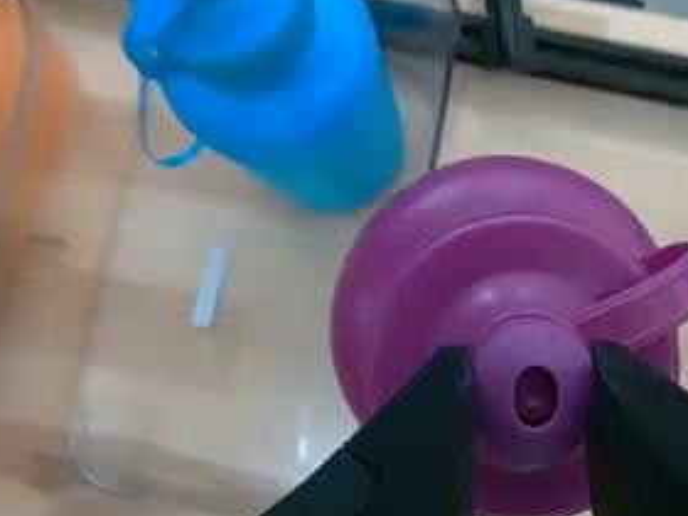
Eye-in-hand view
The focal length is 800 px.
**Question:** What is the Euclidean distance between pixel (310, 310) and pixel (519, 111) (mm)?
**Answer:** 140 mm

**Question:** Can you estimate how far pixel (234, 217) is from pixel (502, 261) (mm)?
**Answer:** 293 mm

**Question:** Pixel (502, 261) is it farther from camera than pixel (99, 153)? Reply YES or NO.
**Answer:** NO

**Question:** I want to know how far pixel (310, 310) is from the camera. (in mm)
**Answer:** 393 mm

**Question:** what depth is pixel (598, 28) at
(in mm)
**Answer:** 376 mm

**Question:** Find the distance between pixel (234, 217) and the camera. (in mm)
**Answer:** 404 mm

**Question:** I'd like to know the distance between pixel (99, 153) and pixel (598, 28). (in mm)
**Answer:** 254 mm

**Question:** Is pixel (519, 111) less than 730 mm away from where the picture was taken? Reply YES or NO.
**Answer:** YES

